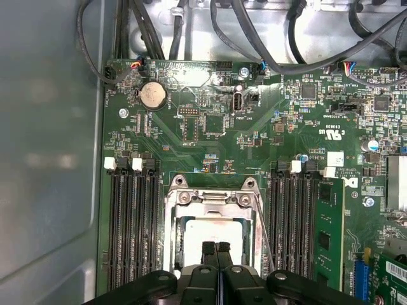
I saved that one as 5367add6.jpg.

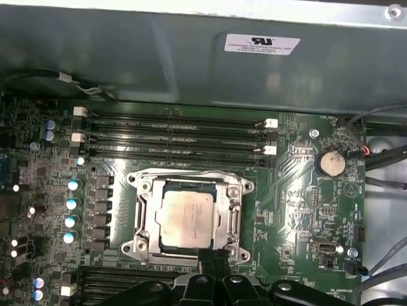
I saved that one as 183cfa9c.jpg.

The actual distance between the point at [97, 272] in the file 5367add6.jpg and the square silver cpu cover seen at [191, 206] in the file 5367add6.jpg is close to 9.3 cm.
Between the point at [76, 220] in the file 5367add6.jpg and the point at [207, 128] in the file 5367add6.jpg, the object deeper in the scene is the point at [207, 128] in the file 5367add6.jpg.
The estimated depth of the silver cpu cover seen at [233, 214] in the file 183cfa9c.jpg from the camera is 21.8 cm.
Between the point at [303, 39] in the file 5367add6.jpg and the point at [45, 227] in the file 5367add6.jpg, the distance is 23.3 cm.
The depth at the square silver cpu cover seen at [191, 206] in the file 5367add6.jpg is 19.0 cm.
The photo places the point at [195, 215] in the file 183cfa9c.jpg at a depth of 21.6 cm.
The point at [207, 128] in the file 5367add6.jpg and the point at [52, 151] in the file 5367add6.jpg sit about 10.7 cm from each other.
